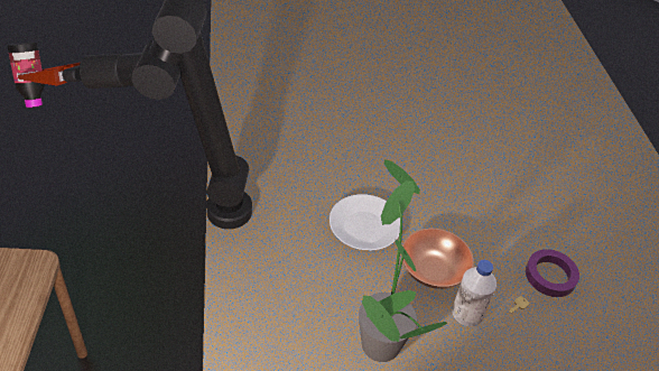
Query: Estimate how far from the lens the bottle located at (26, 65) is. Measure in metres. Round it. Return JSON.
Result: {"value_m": 1.3}
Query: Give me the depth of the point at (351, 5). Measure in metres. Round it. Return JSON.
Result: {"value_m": 2.3}
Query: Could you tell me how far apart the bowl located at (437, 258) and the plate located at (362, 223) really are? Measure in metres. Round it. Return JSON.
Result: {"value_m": 0.2}
